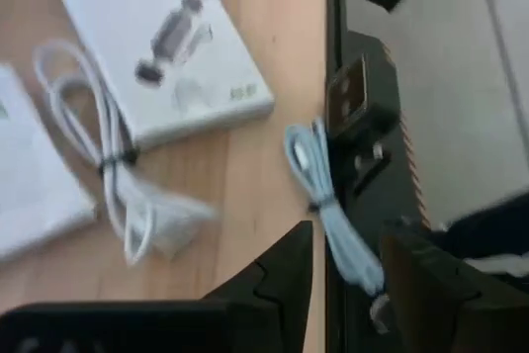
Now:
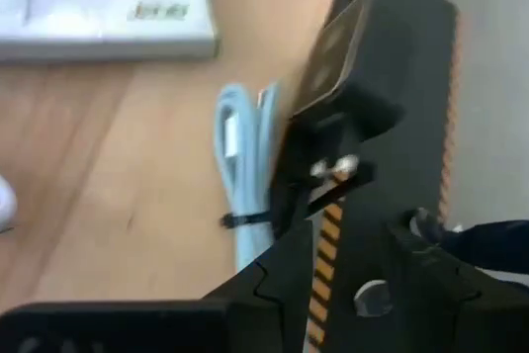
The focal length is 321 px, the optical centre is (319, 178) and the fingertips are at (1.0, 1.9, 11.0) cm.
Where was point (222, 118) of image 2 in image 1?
[292, 146]
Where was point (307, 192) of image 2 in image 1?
[350, 182]
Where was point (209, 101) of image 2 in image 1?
[276, 141]
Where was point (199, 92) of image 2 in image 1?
[269, 137]
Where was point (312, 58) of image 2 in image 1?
[333, 99]
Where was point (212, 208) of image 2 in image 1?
[299, 206]
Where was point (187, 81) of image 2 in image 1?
[261, 131]
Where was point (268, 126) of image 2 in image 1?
[325, 143]
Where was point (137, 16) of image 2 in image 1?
[233, 97]
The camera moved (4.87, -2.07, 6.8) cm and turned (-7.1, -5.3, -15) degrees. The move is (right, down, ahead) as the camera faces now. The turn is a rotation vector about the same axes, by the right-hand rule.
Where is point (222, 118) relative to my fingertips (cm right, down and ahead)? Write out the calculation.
In image 1: (292, 146)
Lens distortion: small
Corrected for the turn = (292, 146) rotated by (7.1, 5.3, 15) degrees = (336, 103)
Shift in x = 336 - 222 = 114 px
Pixels from centre = 336 - 319 = 17 px
Depth = (focal length * move right - pixels from centre * move ahead) / shift = (321 * 4.87 - 17 * 6.8) / 114 = (1563.27 - 115.6) / 114 = 1447.67 / 114 = 12.7 cm
Right of the camera = (x - centre x) * depth / focal length = (222 - 319) * 12.7 / 321 = -3.8 cm
Down from the camera = (y - centre y) * depth / focal length = (118 - 178) * 12.7 / 321 = -2.4 cm
From the fingertips = (right, down, depth) - fingertips = (-3.8, -2.4, 12.7) - (1.0, 1.9, 11.0) = (-4.8, -4.3, 1.7) cm
Between the fingers? no
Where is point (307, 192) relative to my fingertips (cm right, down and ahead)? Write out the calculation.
In image 1: (350, 182)
Lens distortion: small
Corrected for the turn = (350, 182) rotated by (7.1, 5.3, 15) degrees = (383, 154)
Shift in x = 383 - 307 = 76 px
Pixels from centre = 383 - 319 = 64 px
Depth = (focal length * move right - pixels from centre * move ahead) / shift = (321 * 4.87 - 64 * 6.8) / 76 = (1563.27 - 435.2) / 76 = 1128.07 / 76 = 14.8 cm
Right of the camera = (x - centre x) * depth / focal length = (307 - 319) * 14.8 / 321 = -0.6 cm
Down from the camera = (y - centre y) * depth / focal length = (192 - 178) * 14.8 / 321 = 0.6 cm
From the fingertips = (right, down, depth) - fingertips = (-0.6, 0.6, 14.8) - (1.0, 1.9, 11.0) = (-1.6, -1.3, 3.8) cm
Between the fingers? no
